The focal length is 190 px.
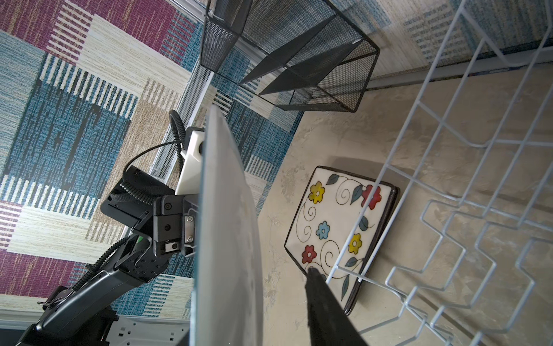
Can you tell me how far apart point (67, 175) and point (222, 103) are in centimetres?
51.1

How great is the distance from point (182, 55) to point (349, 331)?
2.477 feet

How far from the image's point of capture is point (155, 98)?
0.62 metres

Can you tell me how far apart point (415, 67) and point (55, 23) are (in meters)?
0.88

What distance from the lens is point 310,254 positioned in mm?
420

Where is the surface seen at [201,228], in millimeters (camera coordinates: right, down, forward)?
(-25, 19, 68)

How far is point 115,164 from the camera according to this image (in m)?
0.62

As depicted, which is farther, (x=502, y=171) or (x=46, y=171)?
(x=46, y=171)

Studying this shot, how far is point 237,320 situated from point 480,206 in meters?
0.31

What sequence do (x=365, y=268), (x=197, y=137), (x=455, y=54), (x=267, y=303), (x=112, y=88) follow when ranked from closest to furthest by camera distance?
(x=197, y=137)
(x=365, y=268)
(x=455, y=54)
(x=267, y=303)
(x=112, y=88)

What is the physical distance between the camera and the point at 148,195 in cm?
26.9

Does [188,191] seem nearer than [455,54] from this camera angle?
Yes

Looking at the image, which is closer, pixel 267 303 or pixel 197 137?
pixel 197 137

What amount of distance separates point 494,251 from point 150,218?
44.0cm

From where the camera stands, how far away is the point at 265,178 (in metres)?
0.83

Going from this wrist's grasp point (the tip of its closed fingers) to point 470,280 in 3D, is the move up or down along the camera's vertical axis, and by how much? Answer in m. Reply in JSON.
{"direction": "down", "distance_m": 0.074}

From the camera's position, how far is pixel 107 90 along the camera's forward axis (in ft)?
1.87

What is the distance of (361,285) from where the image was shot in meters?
0.31

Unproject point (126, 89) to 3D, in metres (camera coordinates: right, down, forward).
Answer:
(-0.445, -0.232, 0.589)

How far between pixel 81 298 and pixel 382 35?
2.199 feet

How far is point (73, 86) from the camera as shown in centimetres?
54.1

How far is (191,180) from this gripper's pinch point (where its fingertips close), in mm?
189

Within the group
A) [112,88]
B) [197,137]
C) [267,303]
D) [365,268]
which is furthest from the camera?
[112,88]

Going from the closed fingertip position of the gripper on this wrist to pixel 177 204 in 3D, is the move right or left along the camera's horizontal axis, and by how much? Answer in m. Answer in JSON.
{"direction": "left", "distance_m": 0.114}

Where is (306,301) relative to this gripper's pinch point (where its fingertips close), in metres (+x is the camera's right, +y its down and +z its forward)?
(0.073, 0.219, 0.337)

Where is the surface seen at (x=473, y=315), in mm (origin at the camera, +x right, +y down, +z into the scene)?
(233, 156, 225)

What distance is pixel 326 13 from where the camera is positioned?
40.0 cm
